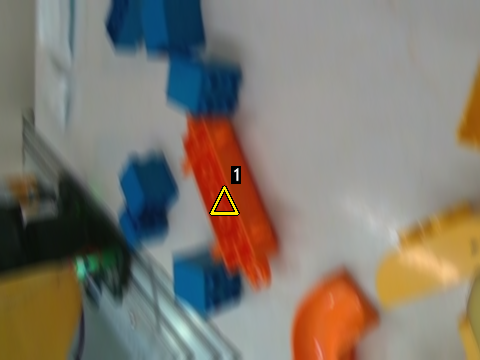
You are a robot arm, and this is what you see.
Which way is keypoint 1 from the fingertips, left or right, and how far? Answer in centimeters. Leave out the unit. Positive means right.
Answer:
-3.1
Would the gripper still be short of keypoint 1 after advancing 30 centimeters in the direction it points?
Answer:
no
